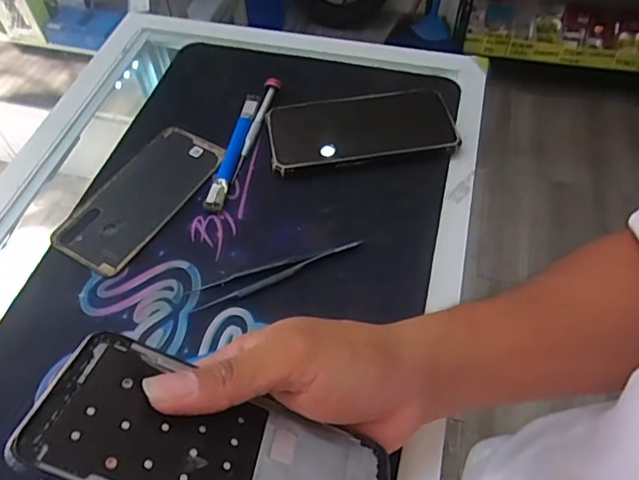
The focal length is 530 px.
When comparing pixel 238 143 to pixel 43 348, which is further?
pixel 238 143

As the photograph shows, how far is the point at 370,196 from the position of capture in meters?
0.43

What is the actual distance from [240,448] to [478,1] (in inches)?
83.30

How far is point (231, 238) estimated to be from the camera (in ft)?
1.37

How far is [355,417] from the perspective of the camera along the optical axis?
25.2 cm

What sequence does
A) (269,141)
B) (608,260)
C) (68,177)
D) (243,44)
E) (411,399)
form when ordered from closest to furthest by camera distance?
(411,399), (608,260), (269,141), (243,44), (68,177)

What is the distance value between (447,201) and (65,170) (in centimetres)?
173.8

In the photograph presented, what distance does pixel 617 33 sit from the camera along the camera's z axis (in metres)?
1.87

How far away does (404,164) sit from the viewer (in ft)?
1.48

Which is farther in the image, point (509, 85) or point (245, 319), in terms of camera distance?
point (509, 85)

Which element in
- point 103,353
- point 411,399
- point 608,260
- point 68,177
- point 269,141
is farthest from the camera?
point 68,177

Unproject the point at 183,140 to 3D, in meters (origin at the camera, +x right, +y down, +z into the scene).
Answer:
(-0.125, -0.092, 0.483)

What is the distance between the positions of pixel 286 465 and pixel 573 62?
2.11m

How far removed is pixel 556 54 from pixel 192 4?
129.9 cm

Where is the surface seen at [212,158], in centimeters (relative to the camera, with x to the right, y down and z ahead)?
(-9.5, -7.2, 46.6)

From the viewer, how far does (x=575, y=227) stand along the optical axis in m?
1.81

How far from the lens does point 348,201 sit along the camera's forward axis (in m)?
0.43

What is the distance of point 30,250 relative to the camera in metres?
1.72

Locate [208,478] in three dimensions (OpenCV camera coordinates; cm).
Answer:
(-4.5, 9.8, 21.5)

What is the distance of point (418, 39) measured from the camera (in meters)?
2.33

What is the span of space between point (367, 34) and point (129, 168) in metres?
2.38

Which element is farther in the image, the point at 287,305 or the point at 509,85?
the point at 509,85

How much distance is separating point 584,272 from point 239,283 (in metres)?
0.23
